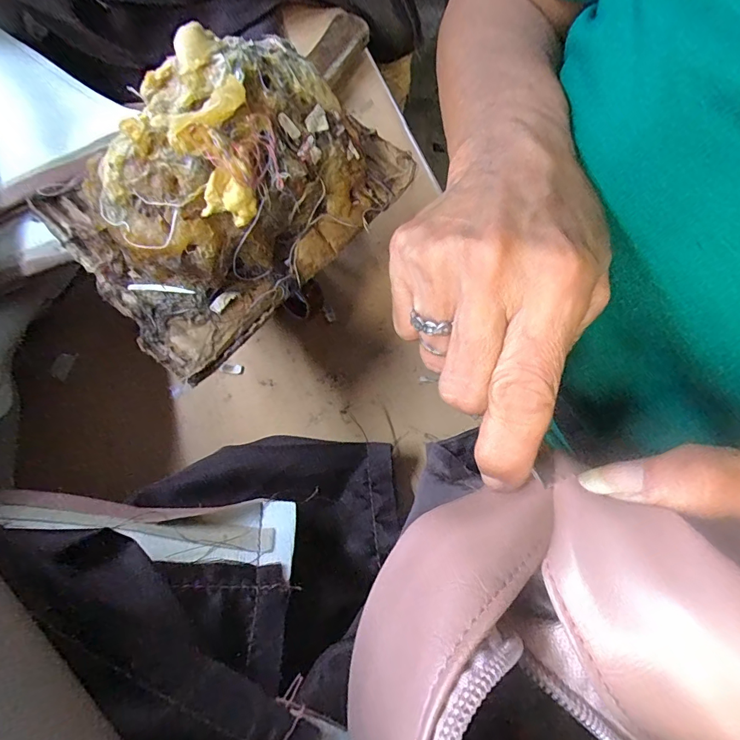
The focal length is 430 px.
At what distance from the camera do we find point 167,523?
0.575ft

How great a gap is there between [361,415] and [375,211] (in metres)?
0.112

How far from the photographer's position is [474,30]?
0.226m

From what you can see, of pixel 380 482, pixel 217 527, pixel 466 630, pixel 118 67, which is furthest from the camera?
pixel 118 67

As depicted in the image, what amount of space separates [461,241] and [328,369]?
0.473 feet

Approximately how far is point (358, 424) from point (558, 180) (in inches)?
6.23

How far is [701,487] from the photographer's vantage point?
10.8 centimetres

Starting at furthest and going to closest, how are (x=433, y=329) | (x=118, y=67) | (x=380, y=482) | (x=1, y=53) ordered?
(x=118, y=67) > (x=1, y=53) > (x=380, y=482) > (x=433, y=329)

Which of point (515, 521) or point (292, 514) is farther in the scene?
point (292, 514)

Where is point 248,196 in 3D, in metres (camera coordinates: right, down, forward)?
(-0.046, -0.066, 0.163)

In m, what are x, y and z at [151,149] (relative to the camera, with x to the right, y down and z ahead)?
(-0.085, -0.086, 0.167)

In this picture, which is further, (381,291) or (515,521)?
(381,291)

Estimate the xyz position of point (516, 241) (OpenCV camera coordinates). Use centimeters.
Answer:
(4.3, -3.7, 12.4)

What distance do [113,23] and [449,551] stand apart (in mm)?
455

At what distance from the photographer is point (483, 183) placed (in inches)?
6.07

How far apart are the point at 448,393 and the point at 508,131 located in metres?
0.111

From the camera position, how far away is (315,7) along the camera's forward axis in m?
0.392

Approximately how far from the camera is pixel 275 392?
0.250m

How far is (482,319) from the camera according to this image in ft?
0.420

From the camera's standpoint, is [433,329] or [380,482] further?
[380,482]

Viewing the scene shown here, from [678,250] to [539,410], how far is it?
3.14 inches

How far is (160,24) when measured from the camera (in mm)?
368

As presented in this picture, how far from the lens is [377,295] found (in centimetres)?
28.3
